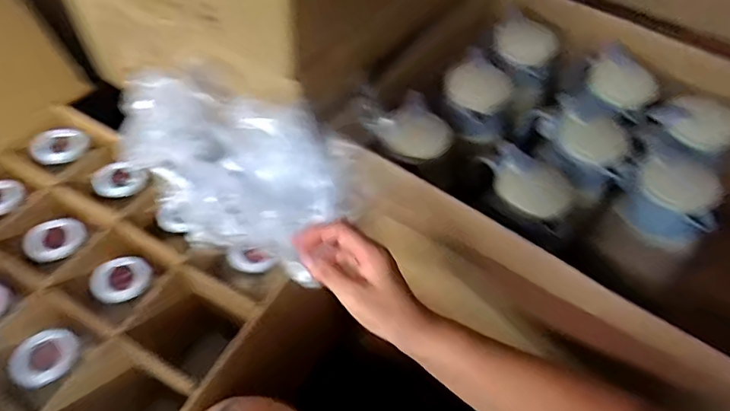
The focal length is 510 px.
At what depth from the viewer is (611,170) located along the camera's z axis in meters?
0.66

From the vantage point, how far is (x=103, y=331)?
23.19 inches

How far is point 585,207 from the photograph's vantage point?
71.8 cm

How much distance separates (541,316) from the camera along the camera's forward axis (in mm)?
557

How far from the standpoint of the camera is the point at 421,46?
3.109 feet

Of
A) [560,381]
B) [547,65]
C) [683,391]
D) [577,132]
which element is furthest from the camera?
[547,65]

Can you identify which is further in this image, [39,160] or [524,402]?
[39,160]

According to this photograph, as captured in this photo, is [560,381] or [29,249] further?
[29,249]

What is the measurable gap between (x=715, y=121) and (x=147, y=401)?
914 millimetres

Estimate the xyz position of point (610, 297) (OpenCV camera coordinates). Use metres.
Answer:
(0.242, 0.091, 0.505)

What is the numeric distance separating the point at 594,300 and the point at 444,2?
568mm

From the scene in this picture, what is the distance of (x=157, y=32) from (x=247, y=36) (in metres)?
0.17

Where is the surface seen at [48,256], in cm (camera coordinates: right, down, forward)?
(-38.5, 6.2, 62.3)

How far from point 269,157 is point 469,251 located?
0.864 feet

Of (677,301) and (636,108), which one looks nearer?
(636,108)

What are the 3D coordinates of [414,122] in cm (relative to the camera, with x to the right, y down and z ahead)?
(6.3, -10.6, 65.1)

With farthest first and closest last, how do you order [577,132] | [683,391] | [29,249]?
[577,132], [29,249], [683,391]

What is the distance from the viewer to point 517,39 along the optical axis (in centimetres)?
81.6

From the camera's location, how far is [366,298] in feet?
1.41

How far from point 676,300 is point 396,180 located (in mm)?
549

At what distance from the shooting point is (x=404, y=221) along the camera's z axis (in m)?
0.60

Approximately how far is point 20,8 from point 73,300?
0.43 metres

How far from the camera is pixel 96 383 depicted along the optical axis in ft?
1.76
